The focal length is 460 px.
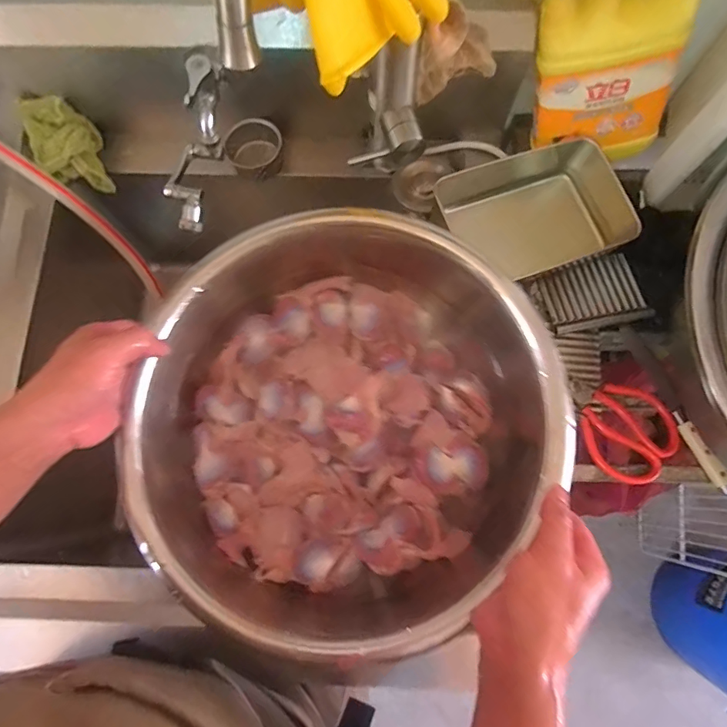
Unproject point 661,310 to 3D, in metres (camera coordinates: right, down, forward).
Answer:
(0.368, -0.065, 0.571)

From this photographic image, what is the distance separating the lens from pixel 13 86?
0.570 metres

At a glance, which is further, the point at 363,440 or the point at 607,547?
the point at 607,547

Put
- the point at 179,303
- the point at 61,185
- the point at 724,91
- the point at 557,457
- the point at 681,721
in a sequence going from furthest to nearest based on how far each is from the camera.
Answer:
the point at 681,721 > the point at 61,185 > the point at 724,91 > the point at 179,303 > the point at 557,457

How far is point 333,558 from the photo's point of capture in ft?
1.387

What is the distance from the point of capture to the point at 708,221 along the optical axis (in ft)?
1.479

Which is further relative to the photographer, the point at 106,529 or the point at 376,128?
the point at 106,529

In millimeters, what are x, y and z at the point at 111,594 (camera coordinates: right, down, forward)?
(-281, 257, 516)

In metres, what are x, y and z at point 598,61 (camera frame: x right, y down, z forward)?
(0.249, -0.320, 0.491)

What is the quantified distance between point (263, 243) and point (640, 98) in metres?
0.461

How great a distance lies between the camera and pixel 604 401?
55.0cm

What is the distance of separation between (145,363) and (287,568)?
22.6 centimetres

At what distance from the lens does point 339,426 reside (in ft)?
1.449

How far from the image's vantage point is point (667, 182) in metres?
0.557

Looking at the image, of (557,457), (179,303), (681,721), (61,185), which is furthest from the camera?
(681,721)

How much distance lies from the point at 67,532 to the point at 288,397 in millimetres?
404

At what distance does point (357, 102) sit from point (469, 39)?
175mm

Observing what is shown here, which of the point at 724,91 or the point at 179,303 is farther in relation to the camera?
the point at 724,91

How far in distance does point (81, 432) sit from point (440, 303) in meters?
0.357

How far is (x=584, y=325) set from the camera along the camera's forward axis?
566 millimetres

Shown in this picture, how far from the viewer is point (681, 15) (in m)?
0.451

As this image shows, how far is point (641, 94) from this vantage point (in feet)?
1.709

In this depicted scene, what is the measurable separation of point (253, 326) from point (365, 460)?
0.576ft
